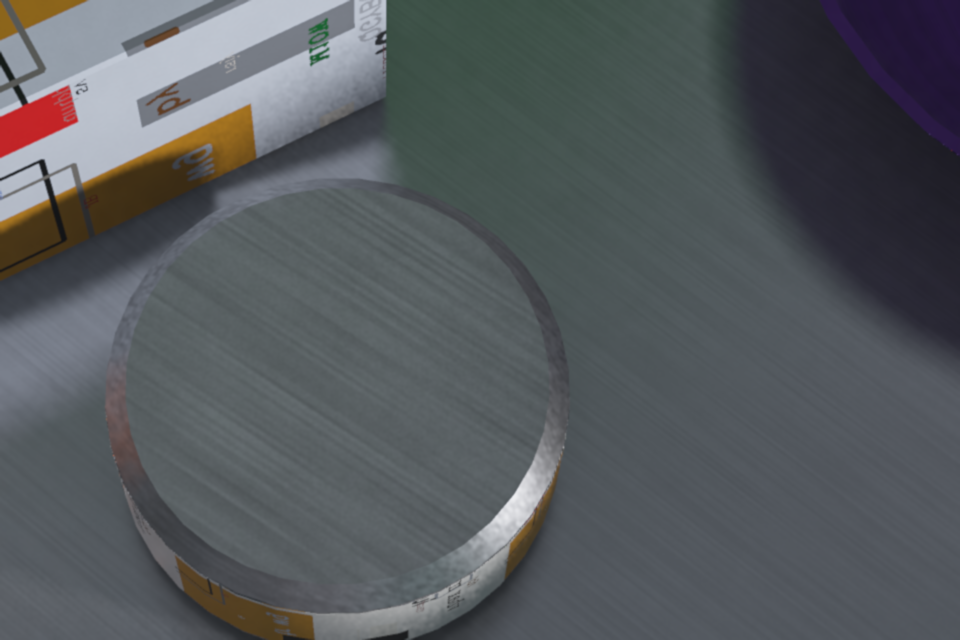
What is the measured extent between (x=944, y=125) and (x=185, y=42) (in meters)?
0.148

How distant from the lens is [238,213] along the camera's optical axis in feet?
1.519

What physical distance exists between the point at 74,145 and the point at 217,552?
82 mm

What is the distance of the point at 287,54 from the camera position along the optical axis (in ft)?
1.552

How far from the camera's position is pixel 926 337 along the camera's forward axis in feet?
1.629

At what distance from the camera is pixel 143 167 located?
48.3 cm

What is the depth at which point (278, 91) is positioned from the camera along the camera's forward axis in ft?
1.589

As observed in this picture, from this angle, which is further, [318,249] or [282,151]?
[282,151]

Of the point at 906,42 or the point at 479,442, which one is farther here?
the point at 906,42

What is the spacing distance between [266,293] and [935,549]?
0.454 ft

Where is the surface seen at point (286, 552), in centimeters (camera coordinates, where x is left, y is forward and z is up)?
(3.4, 43.8, -4.1)

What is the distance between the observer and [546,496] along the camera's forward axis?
1.493 feet

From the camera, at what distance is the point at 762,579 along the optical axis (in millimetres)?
476

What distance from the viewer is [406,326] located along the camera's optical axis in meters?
0.456

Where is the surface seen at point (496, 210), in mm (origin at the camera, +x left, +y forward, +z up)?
(-3, 504, 22)
